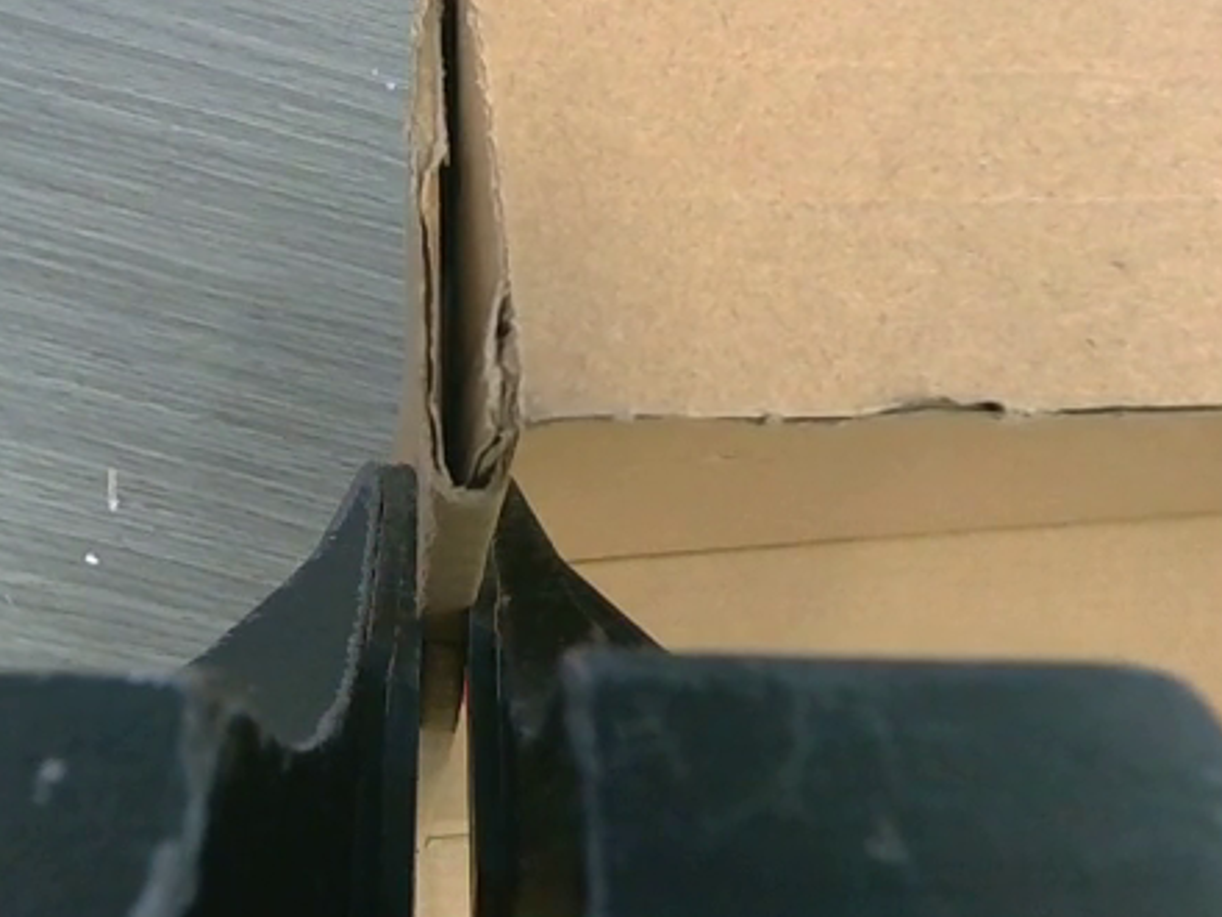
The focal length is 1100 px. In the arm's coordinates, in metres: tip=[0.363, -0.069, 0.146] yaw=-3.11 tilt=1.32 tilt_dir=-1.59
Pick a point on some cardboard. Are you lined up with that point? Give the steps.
Cardboard: at (881, 268)
Spot straight below the gripper: (339, 660)
Offset right in the image ≈ 0.040 m
Offset up in the image ≈ 0.015 m
Image right, in the arm's axes = (cos(yaw), sin(yaw)) = (cos(-3.11), sin(-3.11)) = (-1.000, -0.032)
Image up, in the arm's axes = (-sin(yaw), cos(yaw)) = (0.032, -1.000)
Move = offset right · image right + offset up · image up = 0.040 · (-1.000, -0.032) + 0.015 · (0.032, -1.000) = (-0.040, -0.016) m
Goal = tip + move = (0.363, -0.069) + (-0.040, -0.016) = (0.323, -0.085) m
Distance to move = √((-0.040)² + (-0.016)²) = 0.043 m
Lined up (within 0.02 m)? 0.043 ≥ 0.02, so no
